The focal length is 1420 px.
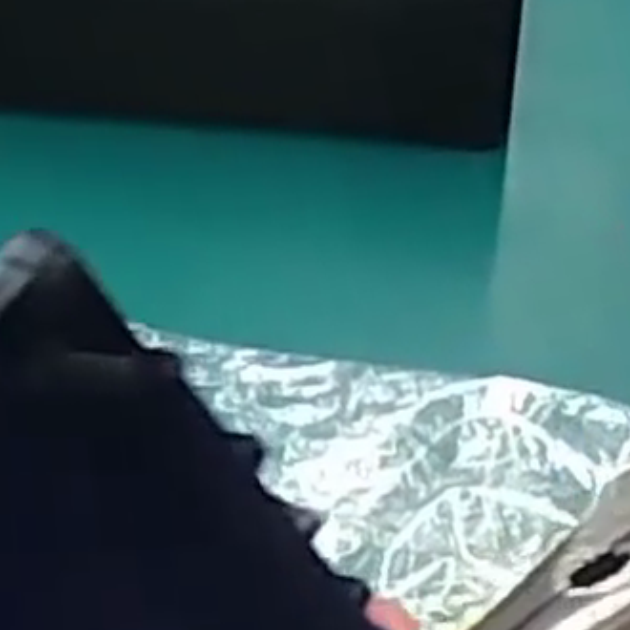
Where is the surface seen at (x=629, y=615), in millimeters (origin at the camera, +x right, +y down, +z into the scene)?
(29, 27, 128)

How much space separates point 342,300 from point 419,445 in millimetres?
48

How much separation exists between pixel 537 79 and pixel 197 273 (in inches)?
4.43

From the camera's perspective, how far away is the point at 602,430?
0.29 metres

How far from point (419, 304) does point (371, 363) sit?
24 mm

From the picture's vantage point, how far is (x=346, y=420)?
0.30 meters

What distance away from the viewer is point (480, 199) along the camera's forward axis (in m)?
0.35

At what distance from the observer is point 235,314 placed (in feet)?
1.06

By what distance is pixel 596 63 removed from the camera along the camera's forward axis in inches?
15.38

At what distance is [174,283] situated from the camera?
12.93 inches

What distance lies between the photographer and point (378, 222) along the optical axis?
0.34 meters

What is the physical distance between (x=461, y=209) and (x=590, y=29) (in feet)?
0.31

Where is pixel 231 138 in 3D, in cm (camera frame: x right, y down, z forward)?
(-2.1, -4.6, 36.8)

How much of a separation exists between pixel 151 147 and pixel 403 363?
0.10 meters

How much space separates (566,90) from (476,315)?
3.35 inches

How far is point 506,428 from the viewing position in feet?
0.97

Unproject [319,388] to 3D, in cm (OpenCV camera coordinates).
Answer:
(0.1, 1.6, 30.6)

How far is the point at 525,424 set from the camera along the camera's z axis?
11.61 inches
